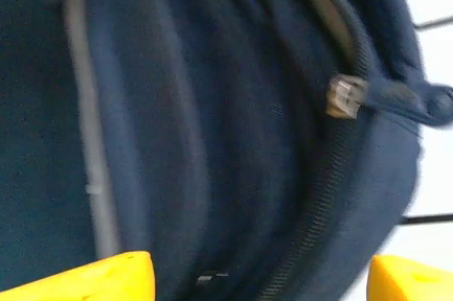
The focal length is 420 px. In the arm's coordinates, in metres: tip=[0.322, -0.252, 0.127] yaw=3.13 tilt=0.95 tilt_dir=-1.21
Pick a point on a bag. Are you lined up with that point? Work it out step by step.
Bag: at (199, 92)
Going straight down, the gripper lands at: (327, 283)
Gap right in the image ~ -0.057 m
Gap up in the image ~ 0.083 m
Image right, in the arm's axes = (cos(yaw), sin(yaw)) = (cos(3.13), sin(3.13)) = (-1.000, 0.012)
Image up, in the arm's axes = (-sin(yaw), cos(yaw)) = (-0.012, -1.000)
Move = gap right * image right + gap up * image up = -0.057 * (-1.000, 0.012) + 0.083 * (-0.012, -1.000) = (0.056, -0.084) m
New position = tip + move = (0.322, -0.252) + (0.056, -0.084) = (0.378, -0.336) m
Distance to move = sqrt(0.056**2 + (-0.084)**2) = 0.101 m
Lined up (within 0.02 m)? 0.101 >= 0.02, so no
